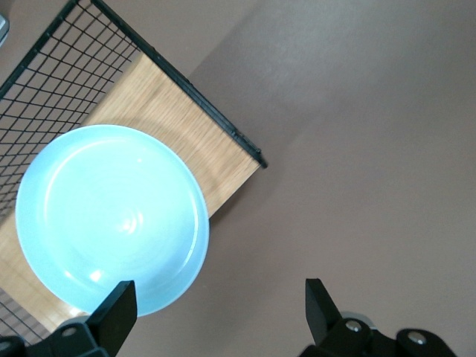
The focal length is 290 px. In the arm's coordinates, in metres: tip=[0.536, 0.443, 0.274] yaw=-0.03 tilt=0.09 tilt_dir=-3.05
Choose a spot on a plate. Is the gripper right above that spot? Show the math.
Plate: pixel (111, 208)
Going straight down, the gripper lands at: (247, 196)
Error right in the picture ≈ -0.122 m
Error up in the picture ≈ 0.018 m (measured parallel to the ground, though from here the point appears below the landing spot)
Picture right, in the arm's axes = (cos(yaw), sin(yaw)) = (cos(-0.03), sin(-0.03)) = (1.000, -0.030)
Picture up, in the arm's axes = (-sin(yaw), cos(yaw)) = (0.030, 1.000)
Move = error right × picture right + error up × picture up = -0.122 × (1.000, -0.030) + 0.018 × (0.030, 1.000) = (-0.121, 0.022) m
Goal = tip + move = (0.536, 0.443) + (-0.121, 0.022) = (0.415, 0.465) m
Length of the move = √((-0.121)² + 0.022²) = 0.123 m
Lined up (within 0.02 m)? 0.123 ≥ 0.02, so no
